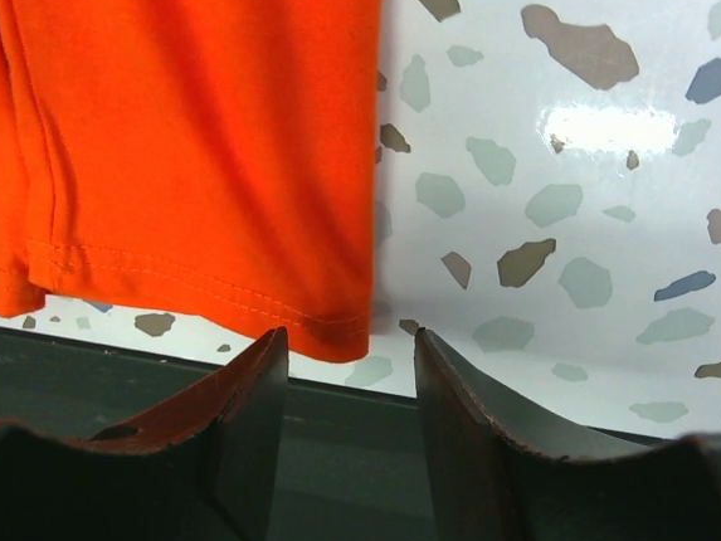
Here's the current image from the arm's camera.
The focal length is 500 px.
> Range to pixel <564, 19>? (in m)
0.118
> How much farther than pixel <598, 62> is pixel <9, 271> from the camera? (in m)
0.050
> camera to pixel <502, 474> distance pls
(in m)
0.062
> Along the viewing direction, how far away is pixel <224, 91>? (in m)
0.132
> If I'm looking through this camera, how far away is pixel <95, 126>? (in m)
0.147
